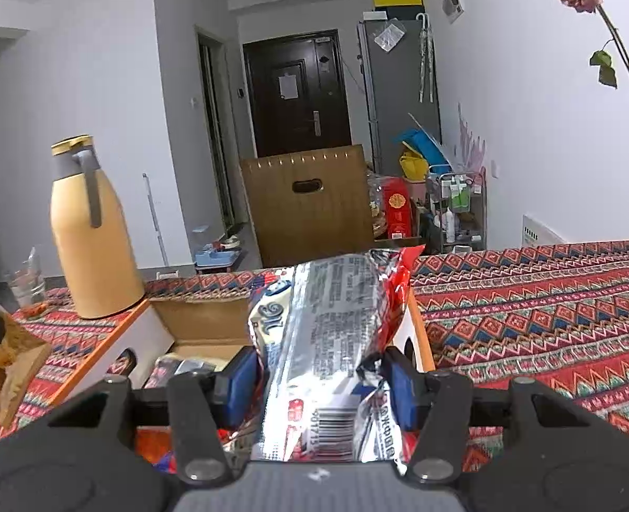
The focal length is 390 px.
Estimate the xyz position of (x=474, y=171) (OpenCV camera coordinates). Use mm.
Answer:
(909, -487, 2057)

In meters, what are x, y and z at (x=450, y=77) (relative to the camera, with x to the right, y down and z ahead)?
(0.889, -1.180, 2.268)

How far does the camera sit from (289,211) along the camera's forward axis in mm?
1177

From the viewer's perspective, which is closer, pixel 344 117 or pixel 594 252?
pixel 594 252

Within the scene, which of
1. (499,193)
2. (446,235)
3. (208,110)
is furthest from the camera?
(208,110)

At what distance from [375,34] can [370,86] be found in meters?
0.427

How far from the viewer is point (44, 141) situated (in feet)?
8.592

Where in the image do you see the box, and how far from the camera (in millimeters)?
[199,319], 471 millimeters

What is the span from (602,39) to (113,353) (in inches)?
46.28

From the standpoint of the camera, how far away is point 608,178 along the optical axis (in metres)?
0.781

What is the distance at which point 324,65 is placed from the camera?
170.23 inches

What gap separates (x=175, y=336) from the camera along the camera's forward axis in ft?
1.586

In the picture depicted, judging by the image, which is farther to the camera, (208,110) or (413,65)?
(208,110)

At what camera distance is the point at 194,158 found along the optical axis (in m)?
3.029

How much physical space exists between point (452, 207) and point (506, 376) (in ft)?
5.328

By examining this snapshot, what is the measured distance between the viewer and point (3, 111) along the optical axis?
253.0 cm

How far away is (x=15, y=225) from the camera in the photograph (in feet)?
9.519

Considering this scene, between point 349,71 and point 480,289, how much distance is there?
4.389m
